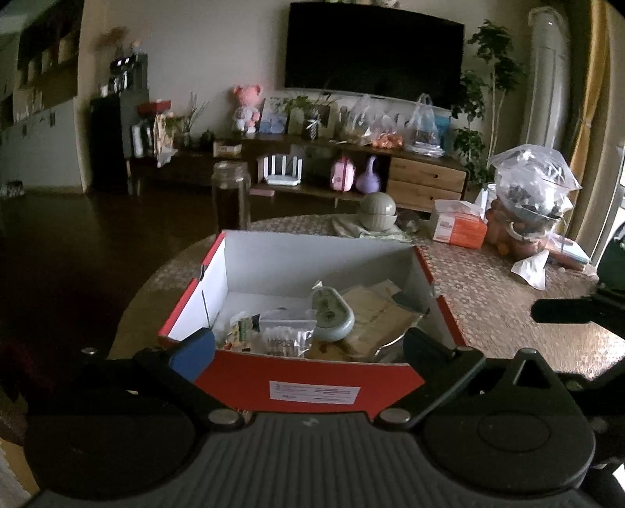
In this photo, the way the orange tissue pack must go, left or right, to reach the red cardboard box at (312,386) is left.
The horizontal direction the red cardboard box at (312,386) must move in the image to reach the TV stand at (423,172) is right.
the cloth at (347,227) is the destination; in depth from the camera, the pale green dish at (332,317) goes farther
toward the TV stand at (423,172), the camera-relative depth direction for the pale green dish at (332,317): farther
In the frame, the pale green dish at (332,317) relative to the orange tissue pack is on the left.
